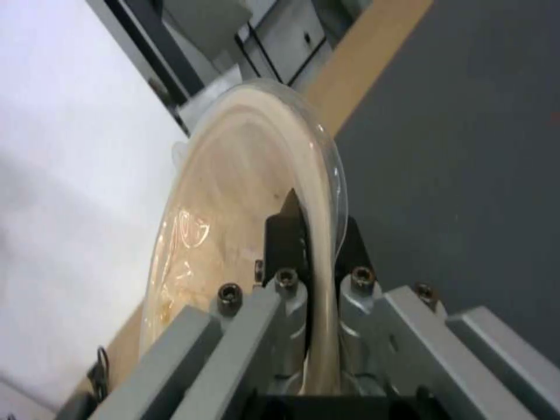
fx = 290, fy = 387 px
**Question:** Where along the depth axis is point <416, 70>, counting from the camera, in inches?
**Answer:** Around 16.8 in

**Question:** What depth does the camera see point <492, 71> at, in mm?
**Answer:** Around 324 mm

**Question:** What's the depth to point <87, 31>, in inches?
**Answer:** Around 20.8 in

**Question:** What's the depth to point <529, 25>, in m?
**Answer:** Around 0.325 m

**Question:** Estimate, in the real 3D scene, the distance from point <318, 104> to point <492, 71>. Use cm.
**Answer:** Around 31.7 cm

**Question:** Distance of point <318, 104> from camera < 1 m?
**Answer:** Yes

